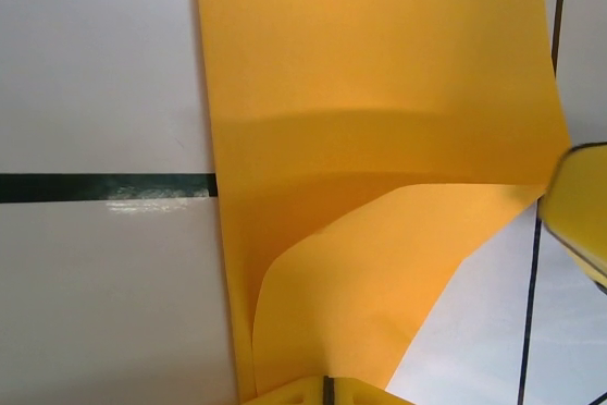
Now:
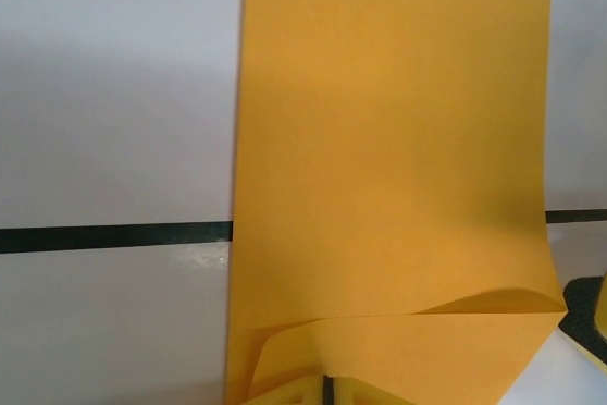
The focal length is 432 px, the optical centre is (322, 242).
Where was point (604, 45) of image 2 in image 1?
out of view
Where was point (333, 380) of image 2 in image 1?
on the gripper
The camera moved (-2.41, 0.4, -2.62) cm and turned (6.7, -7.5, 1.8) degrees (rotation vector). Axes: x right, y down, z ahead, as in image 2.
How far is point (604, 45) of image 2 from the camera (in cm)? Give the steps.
Same point in image 1: out of view, so can't triangulate
Depth ~ 14.5 cm
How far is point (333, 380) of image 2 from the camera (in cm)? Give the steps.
Same point in image 1: it moves with the camera, so can't triangulate
Depth ~ 8.8 cm
